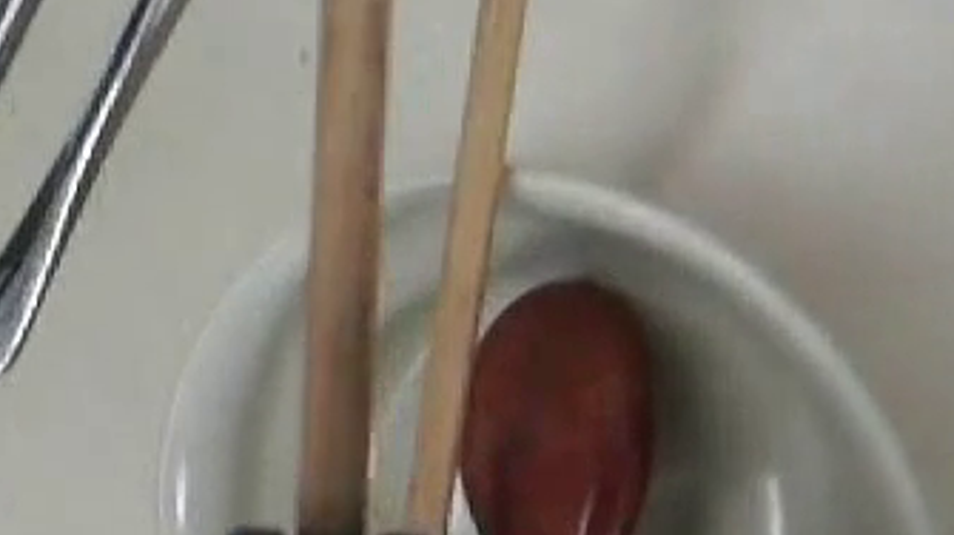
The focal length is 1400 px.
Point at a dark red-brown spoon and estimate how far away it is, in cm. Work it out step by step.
Pixel: (562, 382)
Edge pixels: (468, 498), (635, 517)
Size in pixels = √((635 − 468)² + (517 − 498)²) = 168 px
Actual size ≈ 2.8 cm
Distance from the camera = focal length × actual size / size in pixels = 1400 × 2.8 / 168 = 23.3 cm
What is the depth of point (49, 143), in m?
0.33
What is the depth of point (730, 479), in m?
0.25
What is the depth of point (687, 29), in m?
0.25
